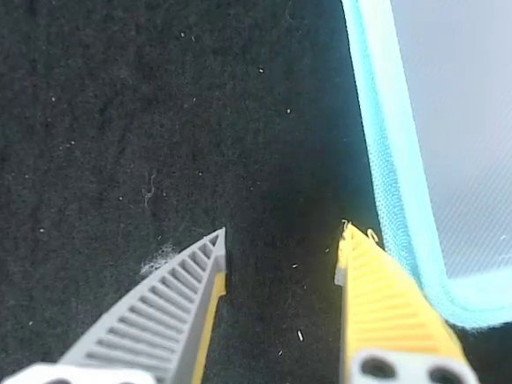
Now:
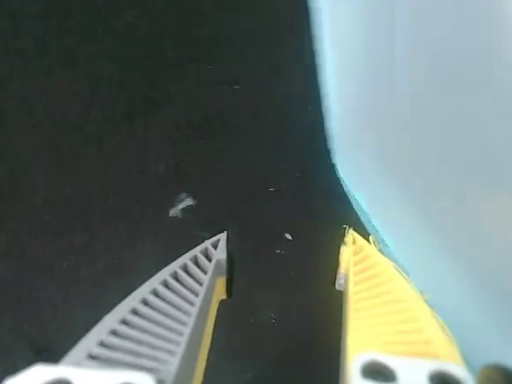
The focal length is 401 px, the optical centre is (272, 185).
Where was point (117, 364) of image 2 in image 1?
on the gripper
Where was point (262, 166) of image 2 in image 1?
[280, 220]
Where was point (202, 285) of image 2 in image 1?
on the gripper
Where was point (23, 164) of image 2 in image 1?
out of view
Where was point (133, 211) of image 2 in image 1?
[74, 240]
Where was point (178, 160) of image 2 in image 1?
[161, 182]
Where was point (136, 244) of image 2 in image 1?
[67, 291]
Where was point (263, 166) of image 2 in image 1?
[282, 221]
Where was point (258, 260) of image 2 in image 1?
[241, 352]
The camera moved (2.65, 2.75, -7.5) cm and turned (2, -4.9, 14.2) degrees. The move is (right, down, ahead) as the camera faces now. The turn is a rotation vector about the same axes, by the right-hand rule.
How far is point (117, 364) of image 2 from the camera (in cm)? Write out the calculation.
In image 1: it moves with the camera, so can't triangulate
Depth by eye ≈ 7.9 cm
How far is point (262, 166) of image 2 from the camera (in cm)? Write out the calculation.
In image 1: (280, 220)
Lens distortion: small
Corrected for the turn = (280, 220) rotated by (-2, 4.9, -14.2) degrees = (324, 227)
Shift in x = 324 - 262 = 62 px
Pixels from centre = 324 - 272 = 52 px
Depth = (focal length * move right - pixels from centre * move ahead) / shift = (401 * 2.65 - 52 * (-7.5)) / 62 = (1062.65 - (-390)) / 62 = 1452.65 / 62 = 23.4 cm
